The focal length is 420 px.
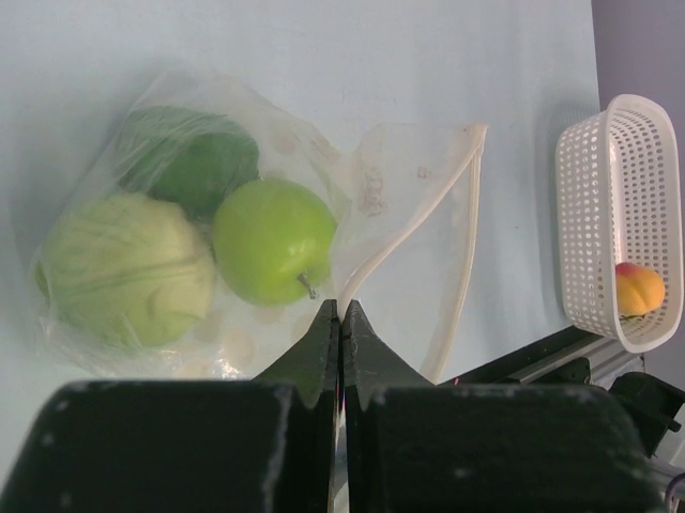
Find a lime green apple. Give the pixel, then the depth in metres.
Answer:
(273, 241), 0.273 metres

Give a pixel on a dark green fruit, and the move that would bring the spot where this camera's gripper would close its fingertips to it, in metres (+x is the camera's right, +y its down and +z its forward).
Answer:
(198, 160), offset (-0.106, -0.090, 0.155)

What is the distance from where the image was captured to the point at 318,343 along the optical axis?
0.334 ft

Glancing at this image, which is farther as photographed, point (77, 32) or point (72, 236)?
point (77, 32)

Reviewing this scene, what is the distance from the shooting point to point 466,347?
1.664ft

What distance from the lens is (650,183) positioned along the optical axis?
685 mm

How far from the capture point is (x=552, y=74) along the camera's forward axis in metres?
0.619

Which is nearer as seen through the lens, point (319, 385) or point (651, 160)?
point (319, 385)

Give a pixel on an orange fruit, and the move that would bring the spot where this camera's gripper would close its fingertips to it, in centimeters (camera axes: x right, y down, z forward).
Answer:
(639, 290), offset (45.2, 2.9, 48.5)

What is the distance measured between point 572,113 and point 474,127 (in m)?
0.250

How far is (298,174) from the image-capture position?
37.7 cm

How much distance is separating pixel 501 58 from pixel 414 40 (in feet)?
0.516

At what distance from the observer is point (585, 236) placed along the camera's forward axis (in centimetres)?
56.6

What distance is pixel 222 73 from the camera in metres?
0.341

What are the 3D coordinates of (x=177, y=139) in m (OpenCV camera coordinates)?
(-0.125, -0.089, 0.308)

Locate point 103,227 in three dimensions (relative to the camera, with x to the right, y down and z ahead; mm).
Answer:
(-138, -19, 235)

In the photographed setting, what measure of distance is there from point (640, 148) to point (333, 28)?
0.572 meters

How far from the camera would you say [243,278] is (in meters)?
0.280

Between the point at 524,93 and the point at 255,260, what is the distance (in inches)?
19.37

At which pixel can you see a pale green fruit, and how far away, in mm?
(123, 268), 233 mm

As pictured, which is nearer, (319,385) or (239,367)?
(319,385)

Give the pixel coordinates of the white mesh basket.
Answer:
[599, 214]
